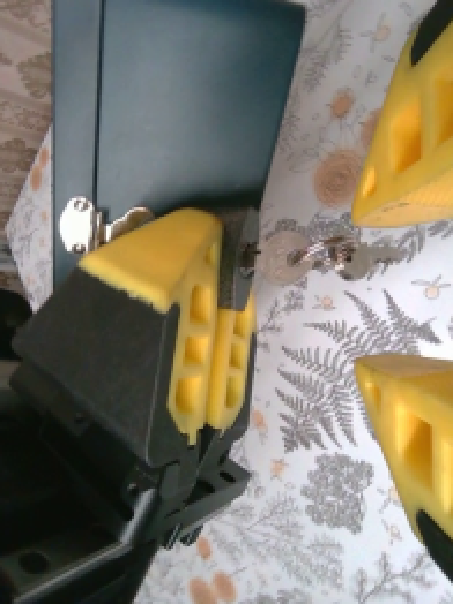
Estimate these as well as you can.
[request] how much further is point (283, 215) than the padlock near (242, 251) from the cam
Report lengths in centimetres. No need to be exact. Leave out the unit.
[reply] 20
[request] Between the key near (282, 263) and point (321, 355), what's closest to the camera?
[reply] key near (282, 263)
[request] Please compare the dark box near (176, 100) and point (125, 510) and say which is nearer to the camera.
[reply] point (125, 510)
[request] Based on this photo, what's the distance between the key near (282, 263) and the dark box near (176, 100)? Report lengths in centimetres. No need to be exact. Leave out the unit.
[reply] 7
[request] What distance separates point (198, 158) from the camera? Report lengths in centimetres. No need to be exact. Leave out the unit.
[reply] 13
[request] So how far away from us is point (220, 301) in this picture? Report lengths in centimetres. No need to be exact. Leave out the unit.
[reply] 12
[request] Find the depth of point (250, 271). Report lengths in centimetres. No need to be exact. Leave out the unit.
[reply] 12
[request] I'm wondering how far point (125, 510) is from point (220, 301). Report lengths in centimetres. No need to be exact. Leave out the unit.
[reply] 6
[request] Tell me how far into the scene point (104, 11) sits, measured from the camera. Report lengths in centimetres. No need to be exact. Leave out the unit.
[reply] 11
